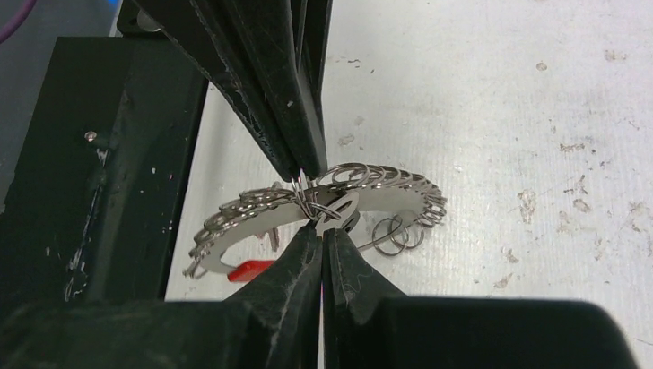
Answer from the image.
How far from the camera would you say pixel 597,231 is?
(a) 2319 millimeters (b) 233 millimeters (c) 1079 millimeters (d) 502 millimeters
b
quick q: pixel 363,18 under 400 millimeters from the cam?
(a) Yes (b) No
a
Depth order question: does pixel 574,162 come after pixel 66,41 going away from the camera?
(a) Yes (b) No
b
